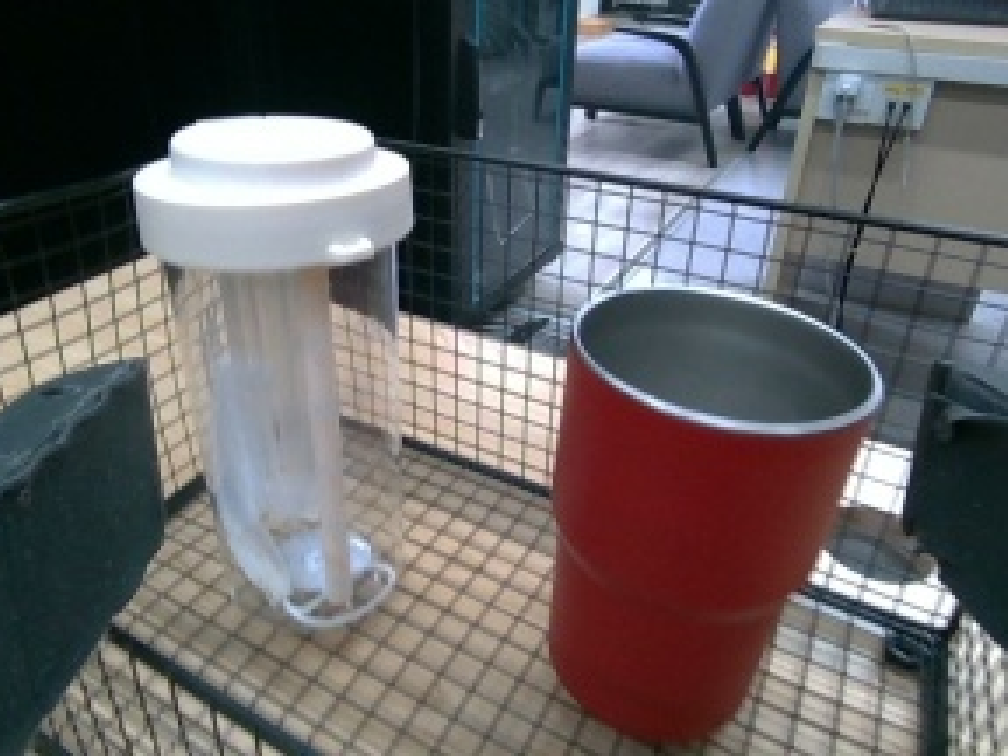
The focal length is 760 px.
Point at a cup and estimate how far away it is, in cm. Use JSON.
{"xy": [722, 393], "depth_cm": 25.9}
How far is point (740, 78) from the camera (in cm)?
338.2
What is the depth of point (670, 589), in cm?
20.7
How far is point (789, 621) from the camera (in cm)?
30.3
